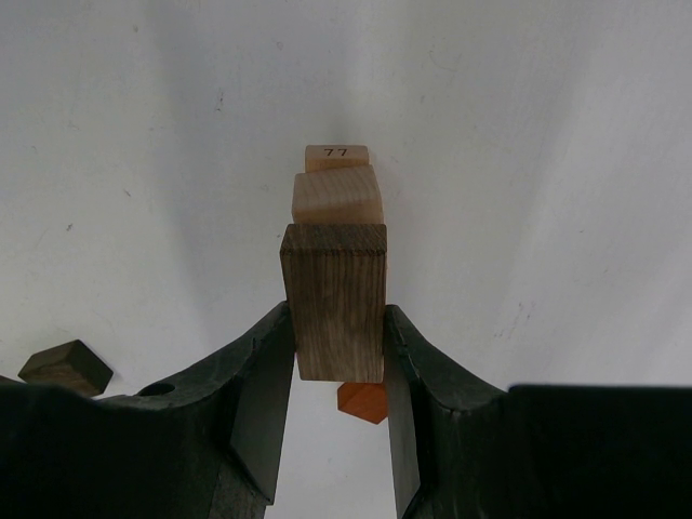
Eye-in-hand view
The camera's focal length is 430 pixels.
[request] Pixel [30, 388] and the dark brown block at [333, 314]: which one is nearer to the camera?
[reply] Pixel [30, 388].
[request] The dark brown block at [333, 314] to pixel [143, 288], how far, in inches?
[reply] Roughly 5 inches.
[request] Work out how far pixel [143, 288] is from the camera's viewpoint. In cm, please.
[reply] Roughly 20 centimeters.
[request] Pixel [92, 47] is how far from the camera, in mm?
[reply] Roughly 144 millimeters.
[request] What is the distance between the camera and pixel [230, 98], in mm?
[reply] Roughly 157 millimeters.
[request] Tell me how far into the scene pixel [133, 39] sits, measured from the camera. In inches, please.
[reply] Roughly 6 inches.
